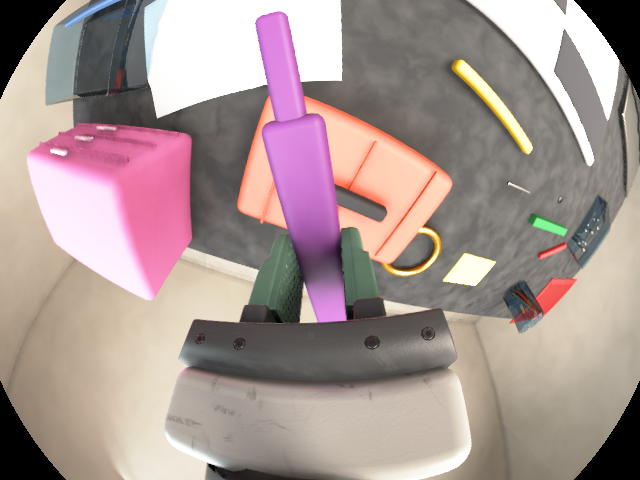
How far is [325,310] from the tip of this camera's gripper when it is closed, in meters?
0.049

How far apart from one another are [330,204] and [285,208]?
0.071 feet

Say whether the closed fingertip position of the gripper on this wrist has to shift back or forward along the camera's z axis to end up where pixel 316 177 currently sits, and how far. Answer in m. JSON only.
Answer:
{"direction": "back", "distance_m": 0.042}

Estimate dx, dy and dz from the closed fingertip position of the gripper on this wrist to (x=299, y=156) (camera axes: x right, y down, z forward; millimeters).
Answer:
(-9, -44, -48)

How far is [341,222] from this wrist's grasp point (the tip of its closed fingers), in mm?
132

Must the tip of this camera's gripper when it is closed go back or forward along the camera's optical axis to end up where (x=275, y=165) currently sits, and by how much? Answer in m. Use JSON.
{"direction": "back", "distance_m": 0.045}

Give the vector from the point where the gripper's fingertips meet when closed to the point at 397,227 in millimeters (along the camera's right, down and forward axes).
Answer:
(97, -25, 122)

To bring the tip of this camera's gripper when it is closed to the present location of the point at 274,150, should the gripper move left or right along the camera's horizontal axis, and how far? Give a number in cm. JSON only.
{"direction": "left", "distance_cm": 2.0}

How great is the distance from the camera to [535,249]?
1.196 feet

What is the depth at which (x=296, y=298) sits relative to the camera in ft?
0.373

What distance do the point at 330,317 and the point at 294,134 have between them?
0.133 m

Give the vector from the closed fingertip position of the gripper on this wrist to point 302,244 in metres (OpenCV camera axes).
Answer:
(-0.010, -0.007, -0.018)

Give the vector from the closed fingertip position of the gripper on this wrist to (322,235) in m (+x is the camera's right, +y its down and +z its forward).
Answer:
(0.001, -0.012, -0.022)

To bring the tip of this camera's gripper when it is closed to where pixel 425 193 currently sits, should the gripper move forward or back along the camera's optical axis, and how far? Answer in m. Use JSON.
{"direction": "forward", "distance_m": 0.094}

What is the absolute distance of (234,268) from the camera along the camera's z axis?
5.013ft

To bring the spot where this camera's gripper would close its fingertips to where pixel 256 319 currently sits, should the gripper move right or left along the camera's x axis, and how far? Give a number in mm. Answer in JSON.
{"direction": "left", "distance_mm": 25}

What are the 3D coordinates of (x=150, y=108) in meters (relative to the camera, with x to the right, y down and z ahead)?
(-0.274, -0.212, 0.213)

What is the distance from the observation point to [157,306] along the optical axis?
1.125m

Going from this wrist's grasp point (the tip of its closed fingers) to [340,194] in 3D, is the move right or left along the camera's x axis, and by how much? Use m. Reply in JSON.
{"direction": "right", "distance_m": 0.021}
